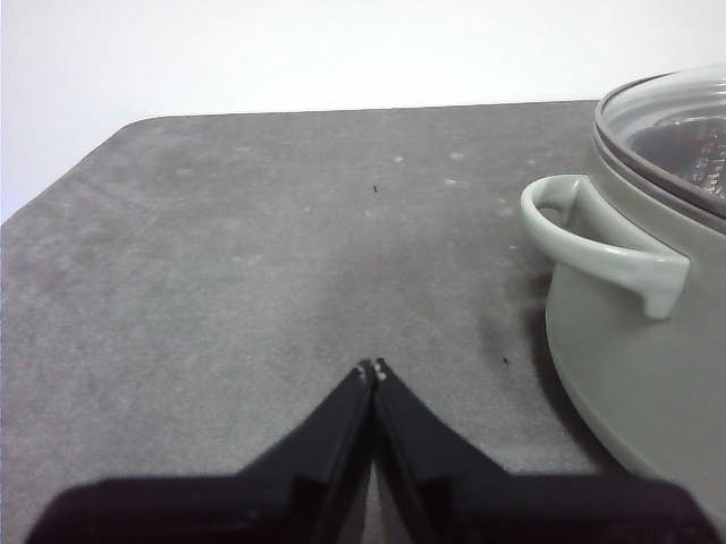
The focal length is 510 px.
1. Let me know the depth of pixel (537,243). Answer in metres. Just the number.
0.190
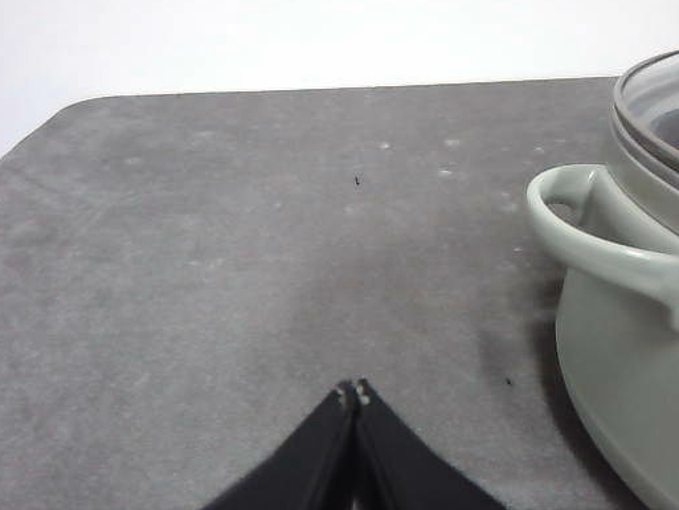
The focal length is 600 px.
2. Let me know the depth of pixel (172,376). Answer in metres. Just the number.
0.311
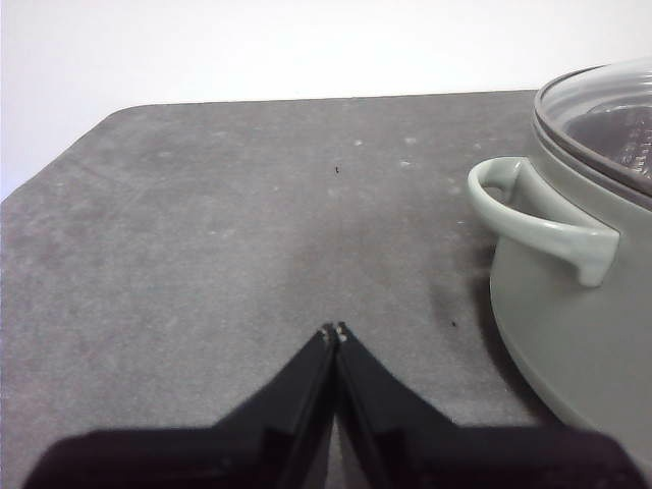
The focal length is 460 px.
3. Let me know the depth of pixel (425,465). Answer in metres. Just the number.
0.052
